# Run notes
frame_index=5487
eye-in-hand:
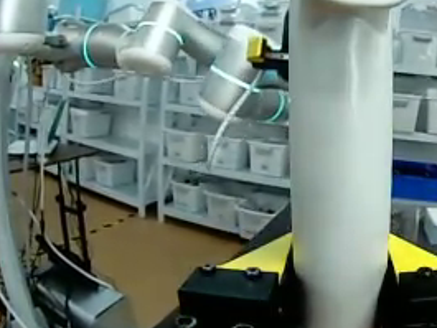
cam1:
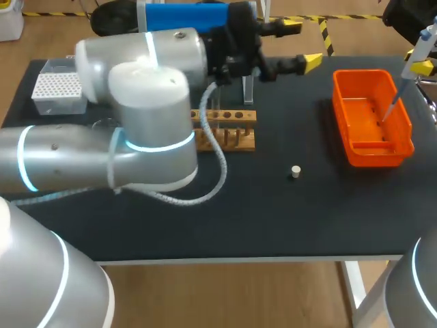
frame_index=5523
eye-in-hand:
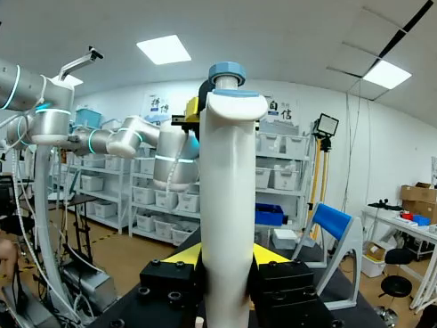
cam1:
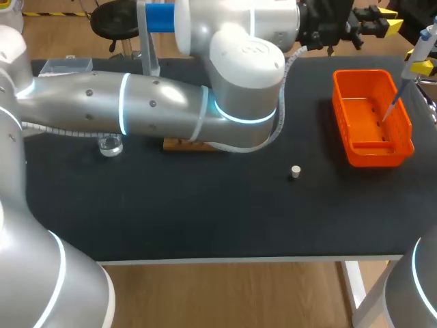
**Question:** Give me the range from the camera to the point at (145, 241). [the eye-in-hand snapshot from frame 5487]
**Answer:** ~2.52 m

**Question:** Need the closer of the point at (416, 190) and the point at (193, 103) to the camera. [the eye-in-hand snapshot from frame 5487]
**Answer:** the point at (416, 190)

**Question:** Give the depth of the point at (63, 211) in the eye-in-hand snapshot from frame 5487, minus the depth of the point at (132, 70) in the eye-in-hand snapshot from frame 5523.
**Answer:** -0.81 m

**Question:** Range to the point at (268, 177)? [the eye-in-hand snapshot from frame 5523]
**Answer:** ~2.06 m

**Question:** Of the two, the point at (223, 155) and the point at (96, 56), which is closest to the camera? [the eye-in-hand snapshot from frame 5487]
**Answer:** the point at (96, 56)

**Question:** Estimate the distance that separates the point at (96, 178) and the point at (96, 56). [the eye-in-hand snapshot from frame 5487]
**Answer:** ~2.69 m

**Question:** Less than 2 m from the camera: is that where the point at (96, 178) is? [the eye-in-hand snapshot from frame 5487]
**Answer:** no

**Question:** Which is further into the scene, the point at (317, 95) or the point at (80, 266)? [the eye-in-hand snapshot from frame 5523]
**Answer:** the point at (317, 95)

